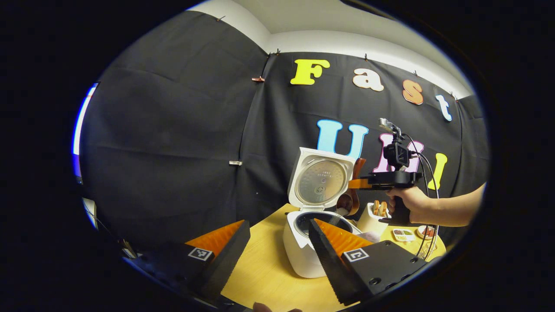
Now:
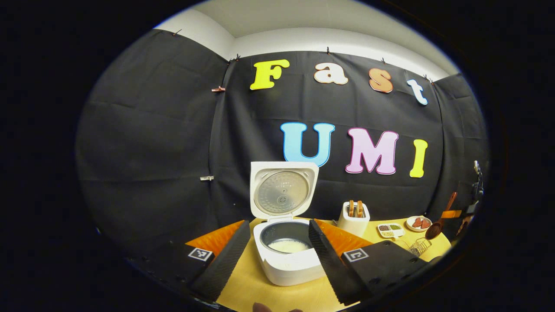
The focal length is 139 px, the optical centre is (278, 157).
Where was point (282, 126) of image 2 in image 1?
[319, 122]
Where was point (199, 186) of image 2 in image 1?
[226, 170]
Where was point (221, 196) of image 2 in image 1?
[246, 183]
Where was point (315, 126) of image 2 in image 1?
[350, 127]
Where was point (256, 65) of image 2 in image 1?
[296, 61]
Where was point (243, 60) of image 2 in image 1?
[283, 55]
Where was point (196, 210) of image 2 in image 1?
[217, 194]
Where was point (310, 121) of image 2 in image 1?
[346, 121]
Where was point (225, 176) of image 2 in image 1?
[254, 164]
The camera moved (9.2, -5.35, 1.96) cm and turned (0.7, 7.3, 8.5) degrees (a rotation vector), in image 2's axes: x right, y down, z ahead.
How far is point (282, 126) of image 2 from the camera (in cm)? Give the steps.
In image 1: (319, 122)
Lens distortion: too large to triangulate
Estimated depth ≈ 84.4 cm
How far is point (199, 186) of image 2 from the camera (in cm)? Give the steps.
In image 1: (226, 170)
Lens distortion: too large to triangulate
Estimated depth ≈ 82.8 cm
